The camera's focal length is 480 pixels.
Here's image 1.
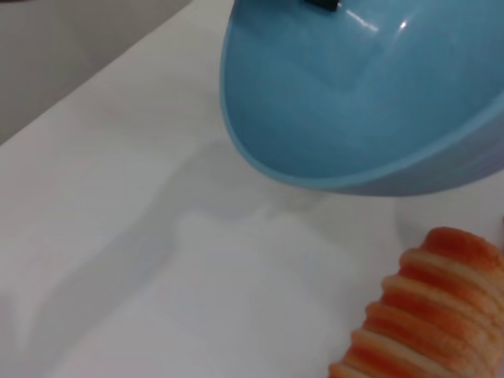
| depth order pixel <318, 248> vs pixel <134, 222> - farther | pixel <134, 222> |
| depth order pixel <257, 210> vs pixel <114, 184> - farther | pixel <114, 184> |
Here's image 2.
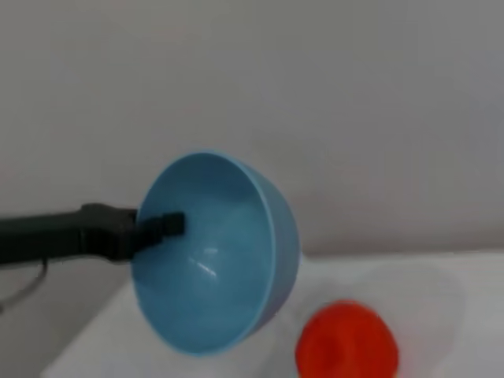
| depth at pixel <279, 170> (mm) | 549 |
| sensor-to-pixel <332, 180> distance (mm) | 517 |
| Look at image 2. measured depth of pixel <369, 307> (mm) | 463 |
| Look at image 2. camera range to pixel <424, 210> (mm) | 483 |
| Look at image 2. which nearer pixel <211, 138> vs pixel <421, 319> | pixel <421, 319> |
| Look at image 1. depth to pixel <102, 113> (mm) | 537 |
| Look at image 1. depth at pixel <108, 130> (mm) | 506 |
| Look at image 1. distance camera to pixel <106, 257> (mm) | 377 |
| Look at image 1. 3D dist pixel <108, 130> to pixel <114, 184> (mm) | 93 |
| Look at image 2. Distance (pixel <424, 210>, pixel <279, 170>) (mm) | 163 |
